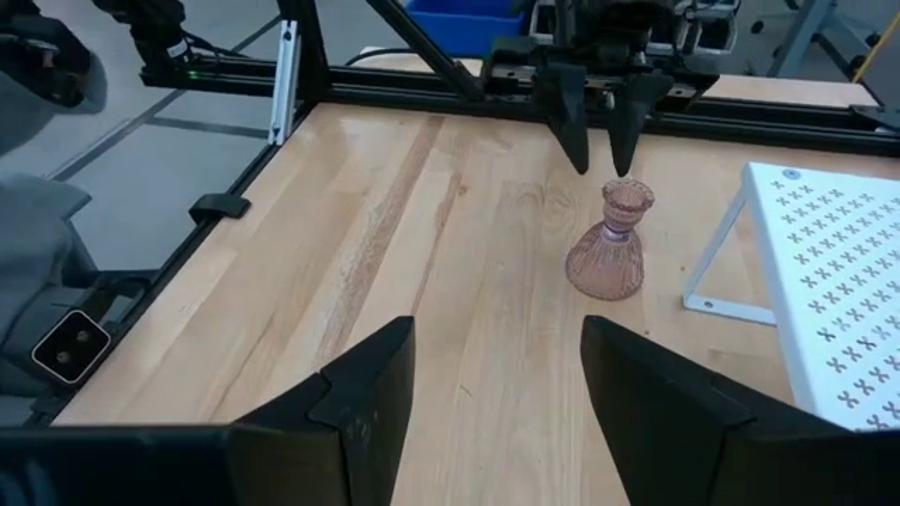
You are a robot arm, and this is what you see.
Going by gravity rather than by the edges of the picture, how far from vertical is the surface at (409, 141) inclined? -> 90°
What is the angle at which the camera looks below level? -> 47°
